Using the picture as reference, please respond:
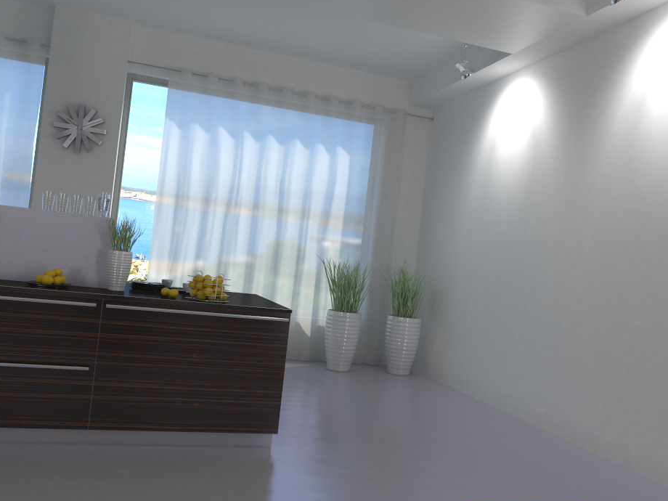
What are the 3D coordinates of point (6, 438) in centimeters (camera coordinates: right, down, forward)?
(-180, 103, 356)

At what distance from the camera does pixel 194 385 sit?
379 centimetres

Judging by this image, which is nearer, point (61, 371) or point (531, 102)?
point (61, 371)

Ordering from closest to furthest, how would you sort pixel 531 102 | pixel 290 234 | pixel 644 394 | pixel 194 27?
pixel 644 394
pixel 531 102
pixel 194 27
pixel 290 234

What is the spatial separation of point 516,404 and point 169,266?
3855 mm

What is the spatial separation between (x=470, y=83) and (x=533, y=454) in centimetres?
394

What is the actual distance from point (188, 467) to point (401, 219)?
5.01 meters

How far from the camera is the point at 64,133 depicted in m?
6.62

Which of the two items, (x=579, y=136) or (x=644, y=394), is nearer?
(x=644, y=394)

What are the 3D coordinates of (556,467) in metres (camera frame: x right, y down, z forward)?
(1.45, 1.41, 4.17)

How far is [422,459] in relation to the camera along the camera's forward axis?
404 cm

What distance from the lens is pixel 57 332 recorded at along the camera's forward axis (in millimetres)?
3573

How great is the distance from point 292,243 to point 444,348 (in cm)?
208

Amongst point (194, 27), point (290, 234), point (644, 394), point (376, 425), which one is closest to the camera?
point (644, 394)

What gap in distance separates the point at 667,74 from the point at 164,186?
16.3ft

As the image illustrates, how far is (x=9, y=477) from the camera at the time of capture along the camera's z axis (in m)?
3.05

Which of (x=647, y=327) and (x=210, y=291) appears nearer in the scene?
(x=210, y=291)

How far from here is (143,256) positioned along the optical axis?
23.5ft

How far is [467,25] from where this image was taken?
521 centimetres

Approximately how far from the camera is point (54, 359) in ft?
11.7

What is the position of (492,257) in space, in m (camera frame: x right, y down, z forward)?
(1.55, 0.07, 6.25)

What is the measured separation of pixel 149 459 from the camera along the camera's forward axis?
138 inches

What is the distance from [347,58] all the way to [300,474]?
5119 mm
